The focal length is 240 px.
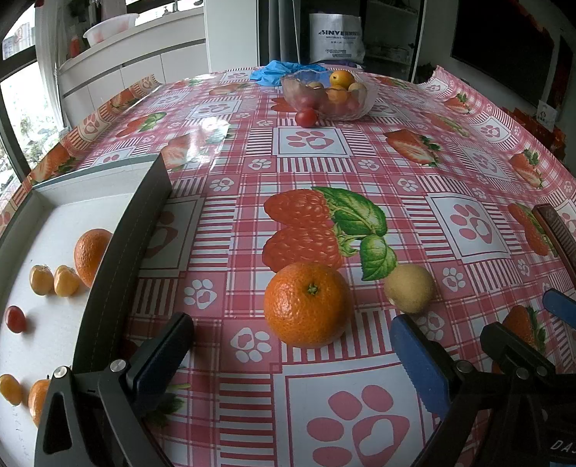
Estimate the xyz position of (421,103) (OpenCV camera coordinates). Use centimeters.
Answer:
(27.2, -27.5, 38.4)

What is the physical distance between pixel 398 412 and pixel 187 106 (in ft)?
1.486

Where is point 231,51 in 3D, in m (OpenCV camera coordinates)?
(-0.291, -0.945, 0.936)

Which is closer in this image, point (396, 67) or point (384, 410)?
point (384, 410)

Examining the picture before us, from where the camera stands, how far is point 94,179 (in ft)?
0.540

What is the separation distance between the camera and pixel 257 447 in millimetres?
72

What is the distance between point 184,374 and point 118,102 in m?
0.529

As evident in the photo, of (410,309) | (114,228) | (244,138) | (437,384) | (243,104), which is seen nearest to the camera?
(437,384)

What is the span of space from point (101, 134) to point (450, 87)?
77.3 cm

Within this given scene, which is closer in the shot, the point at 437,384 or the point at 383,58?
the point at 437,384

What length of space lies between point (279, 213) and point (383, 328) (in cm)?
9.9

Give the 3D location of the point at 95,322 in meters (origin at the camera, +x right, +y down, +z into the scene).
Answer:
(-0.092, 0.041, 0.080)

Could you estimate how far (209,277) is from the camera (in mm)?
130

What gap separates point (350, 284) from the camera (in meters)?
0.127

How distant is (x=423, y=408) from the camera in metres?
0.078

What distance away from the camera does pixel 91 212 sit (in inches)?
6.52

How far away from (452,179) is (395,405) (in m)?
0.216

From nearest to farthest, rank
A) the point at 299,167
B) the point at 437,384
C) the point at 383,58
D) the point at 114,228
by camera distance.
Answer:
the point at 437,384, the point at 114,228, the point at 299,167, the point at 383,58

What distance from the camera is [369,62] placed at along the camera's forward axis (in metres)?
1.305

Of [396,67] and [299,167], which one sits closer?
[299,167]

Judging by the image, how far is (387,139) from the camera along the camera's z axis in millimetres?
244

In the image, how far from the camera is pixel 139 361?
6.2cm

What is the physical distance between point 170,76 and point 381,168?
1.443 meters
